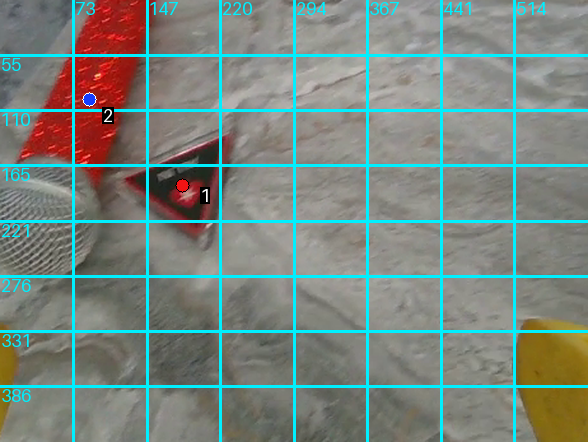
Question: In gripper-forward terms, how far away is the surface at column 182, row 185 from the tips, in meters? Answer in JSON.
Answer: {"estimate_m": 0.143}

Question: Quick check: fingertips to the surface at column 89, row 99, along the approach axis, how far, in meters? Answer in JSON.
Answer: {"estimate_m": 0.177}

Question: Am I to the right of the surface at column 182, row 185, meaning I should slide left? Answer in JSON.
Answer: {"estimate": true}

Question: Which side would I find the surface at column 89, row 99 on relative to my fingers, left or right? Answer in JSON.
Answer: {"estimate": "left"}

